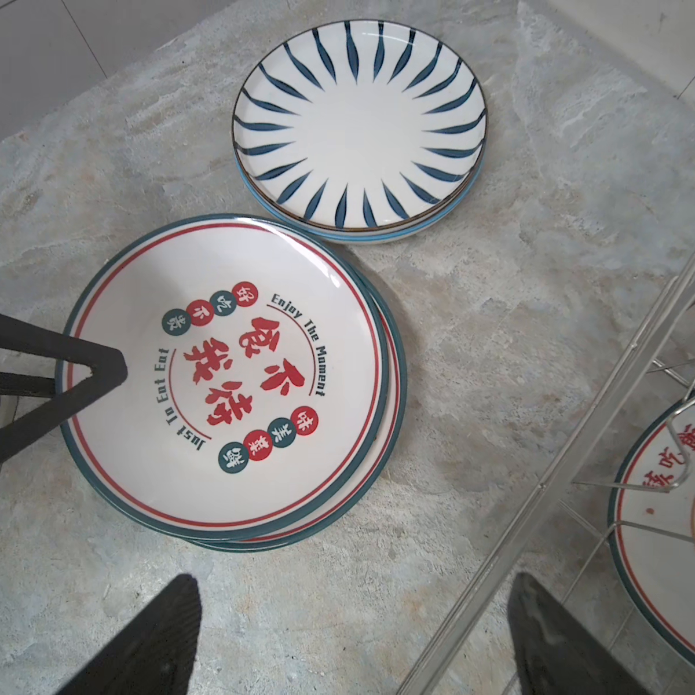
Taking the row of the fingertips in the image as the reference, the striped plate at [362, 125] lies above it.
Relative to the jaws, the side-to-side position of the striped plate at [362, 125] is 20 mm to the right.
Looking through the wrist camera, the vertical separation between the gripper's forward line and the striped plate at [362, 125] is 114 mm up.
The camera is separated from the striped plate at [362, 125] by 323 mm.
